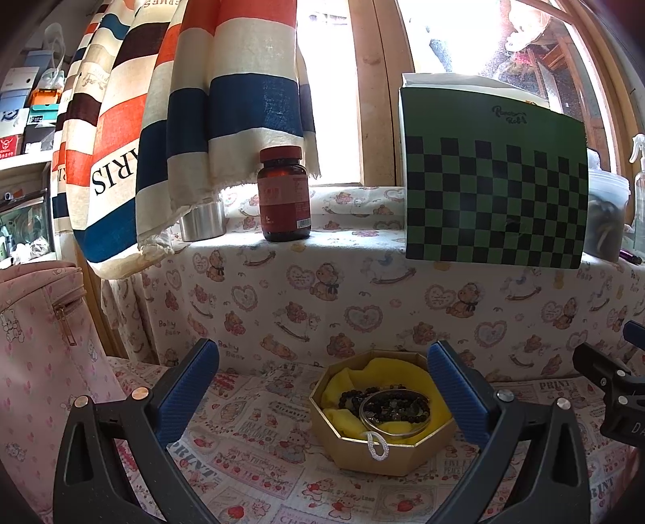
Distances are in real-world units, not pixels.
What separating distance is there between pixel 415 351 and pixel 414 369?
2.4 centimetres

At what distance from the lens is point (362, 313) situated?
0.758ft

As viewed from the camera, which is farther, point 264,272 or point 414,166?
point 264,272

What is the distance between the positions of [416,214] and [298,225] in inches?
5.05

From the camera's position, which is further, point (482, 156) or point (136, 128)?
point (136, 128)

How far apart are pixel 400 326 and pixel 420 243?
0.090 metres

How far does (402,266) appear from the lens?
204 mm

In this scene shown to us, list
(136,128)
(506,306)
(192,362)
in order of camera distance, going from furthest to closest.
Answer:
(136,128)
(506,306)
(192,362)

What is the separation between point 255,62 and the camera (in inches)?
6.74

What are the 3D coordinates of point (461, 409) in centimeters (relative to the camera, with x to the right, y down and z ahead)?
(4.9, 4.9, 6.6)

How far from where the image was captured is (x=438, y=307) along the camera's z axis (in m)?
0.205

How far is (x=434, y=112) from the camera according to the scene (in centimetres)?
13.5

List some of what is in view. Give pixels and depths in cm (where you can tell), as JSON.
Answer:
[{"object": "pink bag", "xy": [44, 363]}, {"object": "silver bangle", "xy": [393, 427]}, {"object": "brown pill bottle", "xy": [284, 194], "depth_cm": 24.2}, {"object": "octagonal gold box", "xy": [365, 450], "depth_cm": 12.7}, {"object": "green checkered box", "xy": [496, 194], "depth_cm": 14.0}, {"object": "metal cup", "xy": [202, 222], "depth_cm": 31.3}]

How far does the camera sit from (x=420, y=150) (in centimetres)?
14.9

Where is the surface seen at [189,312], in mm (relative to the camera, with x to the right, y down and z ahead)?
(-186, 62, 312)

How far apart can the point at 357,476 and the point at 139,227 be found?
0.288 m

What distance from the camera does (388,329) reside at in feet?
0.748

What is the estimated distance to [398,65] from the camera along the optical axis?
27.5cm
